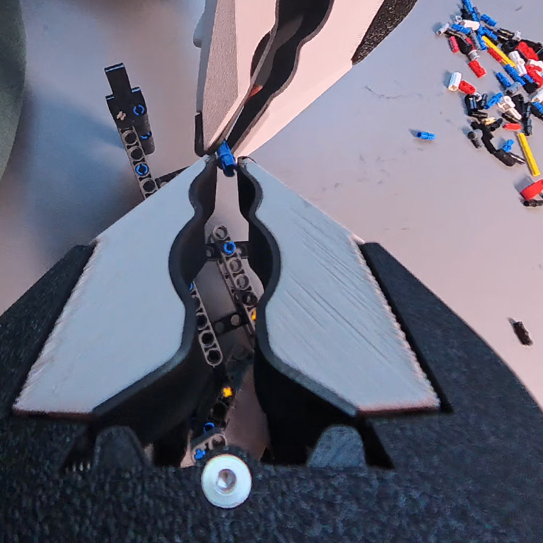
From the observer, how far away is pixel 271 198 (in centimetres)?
11.2

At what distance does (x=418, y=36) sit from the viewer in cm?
36.7

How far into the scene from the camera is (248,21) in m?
0.133

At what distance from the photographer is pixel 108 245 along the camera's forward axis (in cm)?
9.3

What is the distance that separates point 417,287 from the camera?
9.0 cm

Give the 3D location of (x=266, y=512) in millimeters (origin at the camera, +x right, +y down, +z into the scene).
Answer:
(-1, 27, 55)

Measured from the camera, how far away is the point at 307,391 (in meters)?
0.072

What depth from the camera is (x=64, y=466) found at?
0.059 m

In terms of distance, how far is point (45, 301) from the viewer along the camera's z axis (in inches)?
3.13

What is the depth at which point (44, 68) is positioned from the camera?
24.1cm
